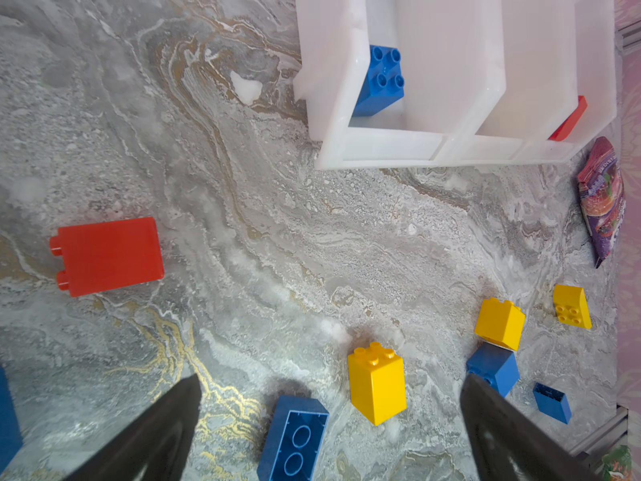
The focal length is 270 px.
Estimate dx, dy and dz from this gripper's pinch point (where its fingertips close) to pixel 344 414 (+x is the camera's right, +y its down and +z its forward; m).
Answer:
(0.017, 0.084, 0.129)

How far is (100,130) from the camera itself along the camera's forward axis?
149 mm

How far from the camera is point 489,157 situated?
25.1cm

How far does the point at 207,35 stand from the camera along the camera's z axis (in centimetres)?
17.1

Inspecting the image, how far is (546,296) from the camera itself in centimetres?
37.9

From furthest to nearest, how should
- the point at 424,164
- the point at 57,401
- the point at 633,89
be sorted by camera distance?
the point at 633,89 → the point at 424,164 → the point at 57,401

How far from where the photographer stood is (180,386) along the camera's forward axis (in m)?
0.09

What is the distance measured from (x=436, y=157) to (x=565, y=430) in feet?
1.59

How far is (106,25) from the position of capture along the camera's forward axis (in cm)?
14.9

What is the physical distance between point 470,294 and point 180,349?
285 millimetres

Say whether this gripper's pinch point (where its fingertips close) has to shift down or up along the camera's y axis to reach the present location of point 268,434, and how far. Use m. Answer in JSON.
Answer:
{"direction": "down", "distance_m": 0.079}

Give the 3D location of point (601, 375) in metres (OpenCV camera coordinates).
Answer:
(0.513, 0.230, 0.476)

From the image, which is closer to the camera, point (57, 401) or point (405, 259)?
point (57, 401)

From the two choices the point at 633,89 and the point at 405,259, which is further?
the point at 633,89

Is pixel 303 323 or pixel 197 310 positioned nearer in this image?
pixel 197 310

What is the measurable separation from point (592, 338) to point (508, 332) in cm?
33.8

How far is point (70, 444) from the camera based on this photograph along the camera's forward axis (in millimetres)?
146

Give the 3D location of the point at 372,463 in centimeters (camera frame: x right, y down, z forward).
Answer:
(4.6, 18.2, 23.7)

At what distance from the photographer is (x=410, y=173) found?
253mm

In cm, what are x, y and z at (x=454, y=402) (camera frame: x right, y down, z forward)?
(14.5, 16.3, 28.8)

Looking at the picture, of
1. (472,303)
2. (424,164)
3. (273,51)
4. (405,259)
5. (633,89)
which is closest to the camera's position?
(273,51)

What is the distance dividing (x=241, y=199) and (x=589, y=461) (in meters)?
0.69

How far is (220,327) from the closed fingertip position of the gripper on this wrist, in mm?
107

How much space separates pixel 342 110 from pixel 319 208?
0.252 ft

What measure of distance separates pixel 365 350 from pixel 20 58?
264mm

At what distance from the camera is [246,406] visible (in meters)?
0.19

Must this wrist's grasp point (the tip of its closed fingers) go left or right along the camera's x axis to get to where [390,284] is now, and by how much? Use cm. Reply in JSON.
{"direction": "right", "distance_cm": 6.1}
